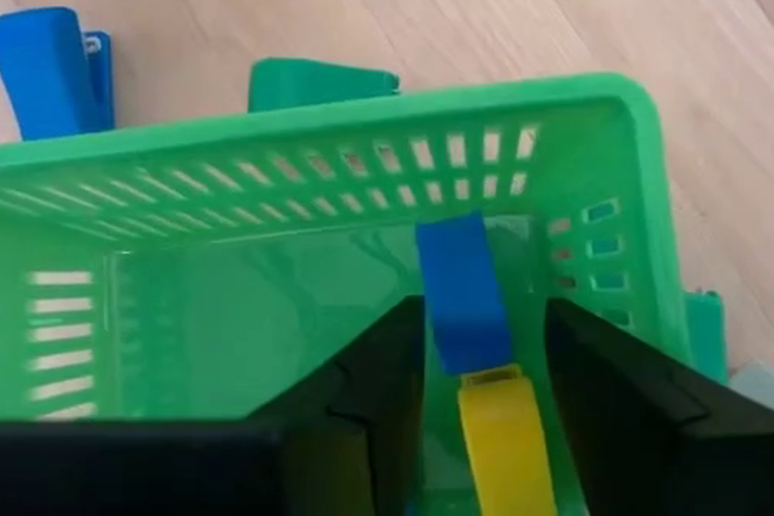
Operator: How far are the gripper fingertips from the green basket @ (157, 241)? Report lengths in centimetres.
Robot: 9.7
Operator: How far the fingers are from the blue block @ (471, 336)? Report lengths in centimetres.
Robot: 0.7
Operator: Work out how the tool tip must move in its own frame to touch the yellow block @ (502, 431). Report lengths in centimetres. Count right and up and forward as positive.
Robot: (+0.2, -1.9, -1.2)
